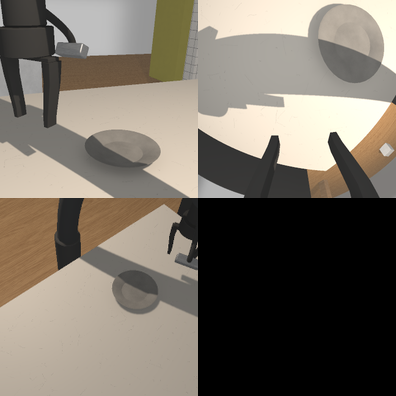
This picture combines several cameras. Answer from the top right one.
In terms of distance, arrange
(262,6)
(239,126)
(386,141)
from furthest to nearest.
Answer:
1. (386,141)
2. (239,126)
3. (262,6)

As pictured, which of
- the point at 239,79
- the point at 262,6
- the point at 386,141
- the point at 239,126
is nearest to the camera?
the point at 262,6

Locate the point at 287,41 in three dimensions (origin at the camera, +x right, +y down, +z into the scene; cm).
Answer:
(-1.4, -9.1, 14.8)

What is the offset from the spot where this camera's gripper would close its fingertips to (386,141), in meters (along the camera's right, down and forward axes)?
(1.800, 0.819, 1.311)

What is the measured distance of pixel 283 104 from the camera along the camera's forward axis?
19.5 cm

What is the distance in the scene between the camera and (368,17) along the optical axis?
0.379ft

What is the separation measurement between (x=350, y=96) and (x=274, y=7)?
220mm

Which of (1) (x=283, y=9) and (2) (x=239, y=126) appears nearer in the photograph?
(1) (x=283, y=9)

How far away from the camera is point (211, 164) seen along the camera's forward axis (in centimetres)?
24.1

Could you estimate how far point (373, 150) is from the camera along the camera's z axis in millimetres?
1464

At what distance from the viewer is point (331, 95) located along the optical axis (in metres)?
0.194

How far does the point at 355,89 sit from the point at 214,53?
289 millimetres

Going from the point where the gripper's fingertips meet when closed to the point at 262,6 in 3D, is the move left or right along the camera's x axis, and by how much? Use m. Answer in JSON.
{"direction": "left", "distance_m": 0.066}

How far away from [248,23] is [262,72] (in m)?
0.090

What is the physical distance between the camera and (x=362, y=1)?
0.112m

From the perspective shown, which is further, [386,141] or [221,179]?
[386,141]

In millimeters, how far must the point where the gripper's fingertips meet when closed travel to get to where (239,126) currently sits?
164

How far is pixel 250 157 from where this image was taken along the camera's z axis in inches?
14.69

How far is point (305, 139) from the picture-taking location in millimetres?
239

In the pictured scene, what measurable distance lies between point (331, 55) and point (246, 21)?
15.2cm

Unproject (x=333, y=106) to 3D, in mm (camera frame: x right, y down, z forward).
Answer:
(74, 15, 205)

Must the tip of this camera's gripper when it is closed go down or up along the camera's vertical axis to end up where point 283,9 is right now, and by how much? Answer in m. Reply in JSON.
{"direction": "up", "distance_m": 0.194}

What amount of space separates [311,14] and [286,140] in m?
0.265

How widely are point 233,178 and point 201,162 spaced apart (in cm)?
13.8

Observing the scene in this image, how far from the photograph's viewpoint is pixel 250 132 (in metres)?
0.220

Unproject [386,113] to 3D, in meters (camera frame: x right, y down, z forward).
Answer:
(1.273, 0.208, 1.084)
